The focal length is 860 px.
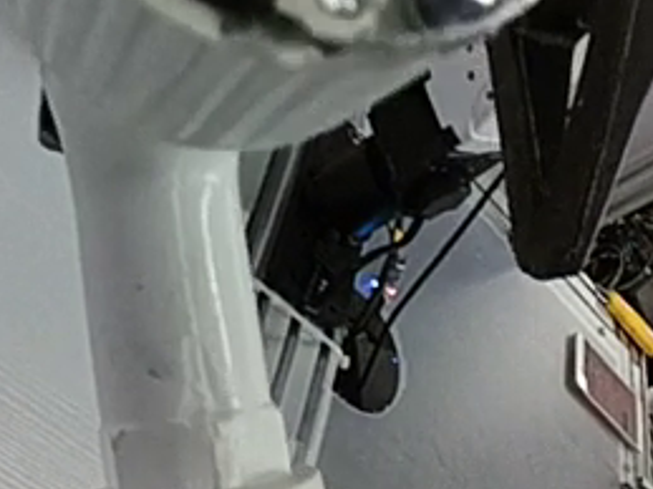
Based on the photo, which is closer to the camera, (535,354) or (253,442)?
(253,442)

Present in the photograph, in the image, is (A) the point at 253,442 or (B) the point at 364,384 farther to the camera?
(B) the point at 364,384

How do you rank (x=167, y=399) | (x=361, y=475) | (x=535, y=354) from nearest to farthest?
(x=167, y=399), (x=361, y=475), (x=535, y=354)

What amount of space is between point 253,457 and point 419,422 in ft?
1.914

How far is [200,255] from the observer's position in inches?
3.26

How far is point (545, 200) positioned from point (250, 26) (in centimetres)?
10.9

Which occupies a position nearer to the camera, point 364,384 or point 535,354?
point 364,384

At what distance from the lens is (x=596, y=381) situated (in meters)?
0.887

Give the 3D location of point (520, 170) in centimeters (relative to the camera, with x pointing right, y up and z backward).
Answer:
(3.8, 1.4, -16.5)

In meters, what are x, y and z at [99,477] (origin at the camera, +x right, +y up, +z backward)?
(-0.115, -0.125, -0.431)

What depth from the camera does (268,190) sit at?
2.059 feet

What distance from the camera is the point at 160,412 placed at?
81 millimetres

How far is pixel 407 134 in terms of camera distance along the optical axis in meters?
0.569

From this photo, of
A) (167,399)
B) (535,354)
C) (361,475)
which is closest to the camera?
(167,399)

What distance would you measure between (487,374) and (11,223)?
17.86 inches

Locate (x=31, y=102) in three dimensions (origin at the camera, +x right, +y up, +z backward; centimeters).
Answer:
(-17.9, 8.4, -49.4)

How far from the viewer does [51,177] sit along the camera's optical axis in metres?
0.483

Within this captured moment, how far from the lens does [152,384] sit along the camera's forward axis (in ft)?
0.266

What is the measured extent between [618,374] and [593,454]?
14.0 cm

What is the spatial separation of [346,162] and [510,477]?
0.311m

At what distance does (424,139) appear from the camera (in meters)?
0.561

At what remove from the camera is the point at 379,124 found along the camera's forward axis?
1.914 ft

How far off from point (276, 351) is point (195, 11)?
0.511m
